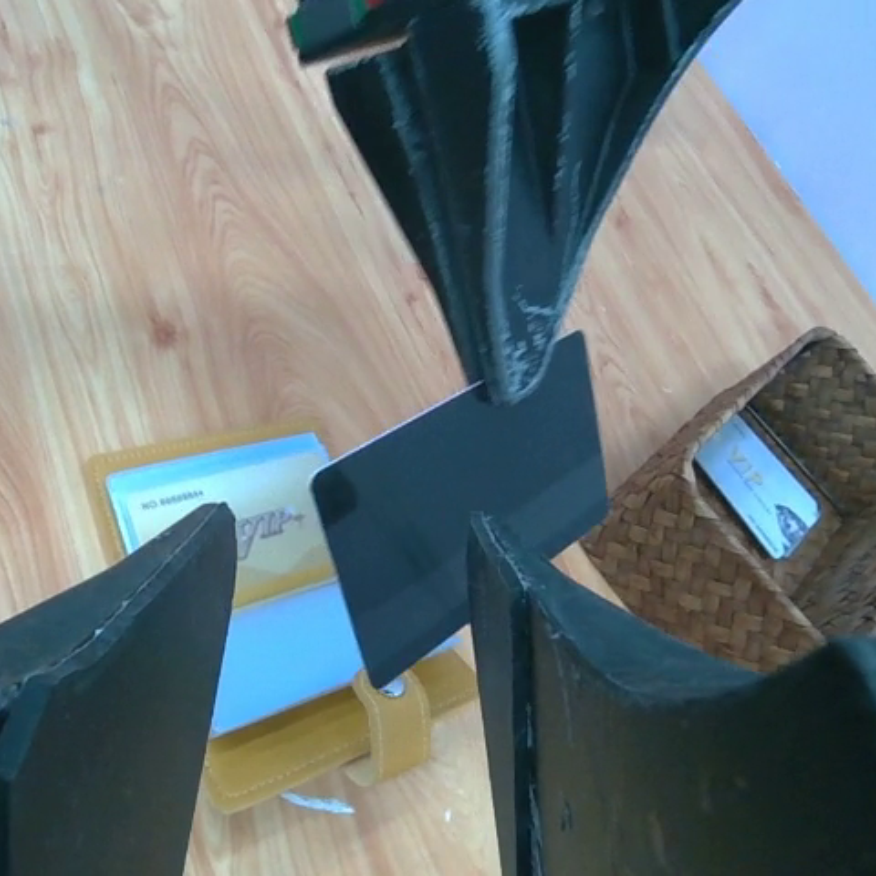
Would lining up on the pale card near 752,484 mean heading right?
yes
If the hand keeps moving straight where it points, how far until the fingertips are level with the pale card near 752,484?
0.185 meters ahead.
